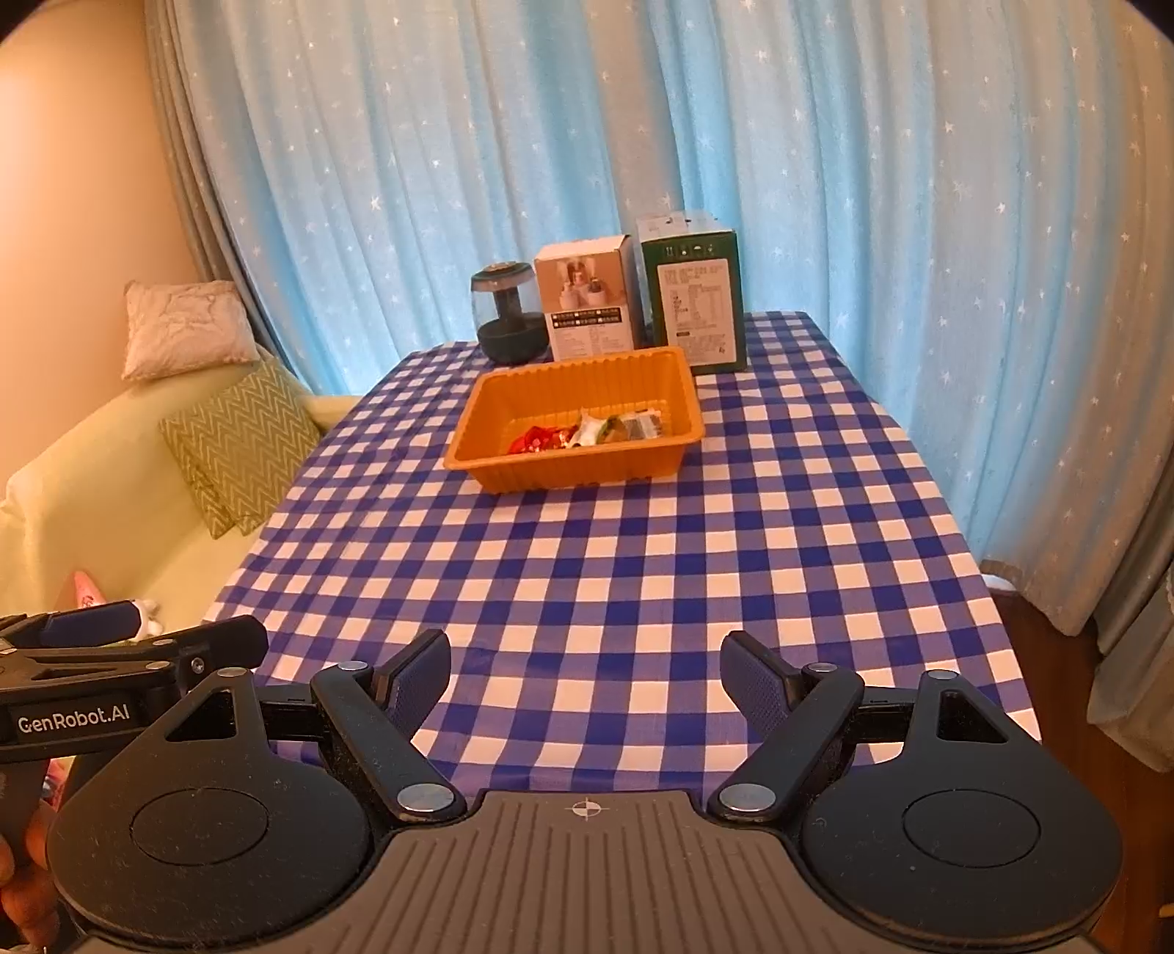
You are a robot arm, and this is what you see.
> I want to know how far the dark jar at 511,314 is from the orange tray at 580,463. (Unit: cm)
46 centimeters
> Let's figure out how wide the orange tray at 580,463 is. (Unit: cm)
28 centimeters
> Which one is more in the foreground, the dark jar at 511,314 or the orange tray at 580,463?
the orange tray
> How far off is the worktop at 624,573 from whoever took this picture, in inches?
19 inches
